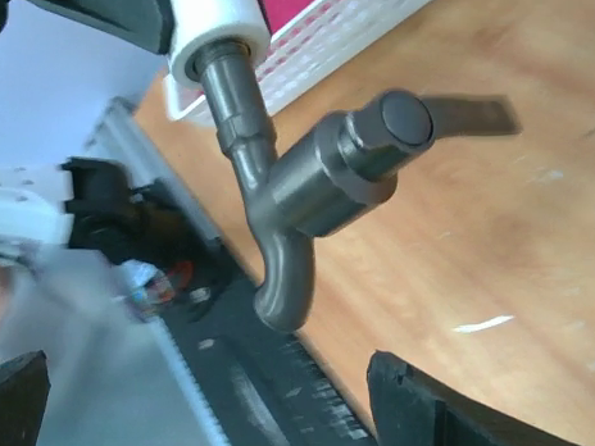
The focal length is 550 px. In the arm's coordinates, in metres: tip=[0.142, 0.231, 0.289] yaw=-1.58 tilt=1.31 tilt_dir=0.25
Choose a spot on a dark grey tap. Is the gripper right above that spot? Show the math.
Dark grey tap: pixel (312, 187)
Going straight down, the gripper lands at: (529, 432)
Offset right in the picture ~ 0.025 m, ignoring height (the point only appears left of the landing spot because of the viewpoint)
Offset up in the picture ~ 0.052 m
Picture right, in the arm's axes = (cos(yaw), sin(yaw)) = (cos(-1.58), sin(-1.58)) = (-0.009, -1.000)
Picture up, in the arm's axes = (-sin(yaw), cos(yaw)) = (1.000, -0.009)
Move = offset right * picture right + offset up * picture up = 0.025 * (-0.009, -1.000) + 0.052 * (1.000, -0.009) = (0.052, -0.025) m
Target = tip + move = (0.142, 0.231) + (0.052, -0.025) = (0.194, 0.206) m
Length of the move = sqrt(0.052**2 + (-0.025)**2) = 0.058 m
Lined up (within 0.02 m)? 0.058 >= 0.02, so no
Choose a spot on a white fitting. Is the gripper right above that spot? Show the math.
White fitting: pixel (217, 13)
Going straight down, the gripper lands at: (529, 432)
Offset right in the picture ~ 0.005 m, ignoring height (the point only appears left of the landing spot because of the viewpoint)
Offset up in the picture ~ 0.117 m
Picture right, in the arm's axes = (cos(yaw), sin(yaw)) = (cos(-1.58), sin(-1.58)) = (-0.009, -1.000)
Picture up, in the arm's axes = (-sin(yaw), cos(yaw)) = (1.000, -0.009)
Move = offset right * picture right + offset up * picture up = 0.005 * (-0.009, -1.000) + 0.117 * (1.000, -0.009) = (0.117, -0.006) m
Target = tip + move = (0.142, 0.231) + (0.117, -0.006) = (0.259, 0.225) m
Length of the move = sqrt(0.117**2 + (-0.006)**2) = 0.117 m
Lined up (within 0.02 m)? 0.117 >= 0.02, so no
